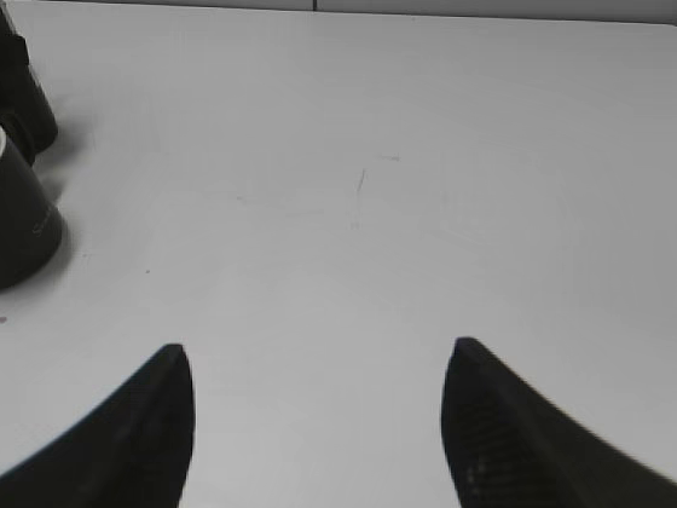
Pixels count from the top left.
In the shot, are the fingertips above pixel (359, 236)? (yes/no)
No.
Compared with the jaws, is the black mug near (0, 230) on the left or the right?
Left for the black mug near (0, 230).
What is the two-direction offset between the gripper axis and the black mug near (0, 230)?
The gripper should go 198 mm to the left and 63 mm down.
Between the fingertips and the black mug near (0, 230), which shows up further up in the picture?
The black mug near (0, 230) is further up in the picture.
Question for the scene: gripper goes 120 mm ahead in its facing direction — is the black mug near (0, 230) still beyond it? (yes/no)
Yes
